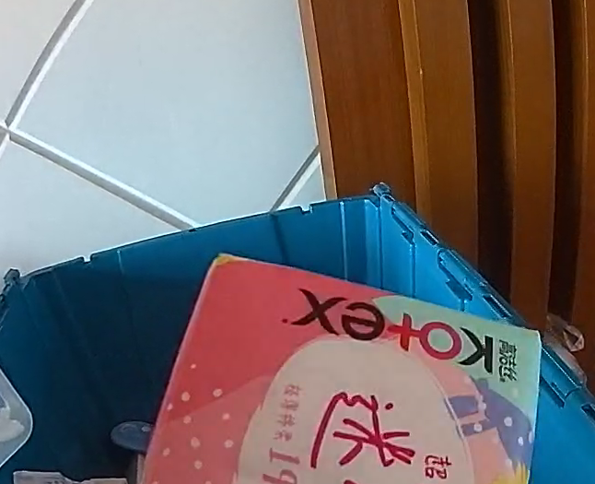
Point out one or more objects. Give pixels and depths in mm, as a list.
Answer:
- Kotex pad pack (334, 478): 90 mm

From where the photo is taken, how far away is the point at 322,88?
2.445 feet

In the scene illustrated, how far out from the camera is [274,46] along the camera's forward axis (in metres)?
0.820

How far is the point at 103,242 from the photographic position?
33.23 inches

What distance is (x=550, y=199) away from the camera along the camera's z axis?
0.848m

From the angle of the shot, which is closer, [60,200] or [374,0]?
[374,0]

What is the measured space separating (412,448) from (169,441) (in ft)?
0.143

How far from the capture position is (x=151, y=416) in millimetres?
629

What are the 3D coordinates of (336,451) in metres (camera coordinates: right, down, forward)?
(0.007, 0.036, 0.093)

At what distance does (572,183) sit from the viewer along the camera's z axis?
2.843ft

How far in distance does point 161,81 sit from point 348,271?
0.409 metres

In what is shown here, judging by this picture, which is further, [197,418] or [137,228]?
[137,228]

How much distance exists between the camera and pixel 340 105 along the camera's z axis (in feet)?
2.490

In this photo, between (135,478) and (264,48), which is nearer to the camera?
(135,478)

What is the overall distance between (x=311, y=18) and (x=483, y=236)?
16.82 inches

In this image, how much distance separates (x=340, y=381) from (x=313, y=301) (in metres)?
0.018

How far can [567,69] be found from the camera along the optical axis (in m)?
0.809

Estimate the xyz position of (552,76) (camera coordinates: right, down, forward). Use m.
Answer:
(0.370, -0.271, 0.774)
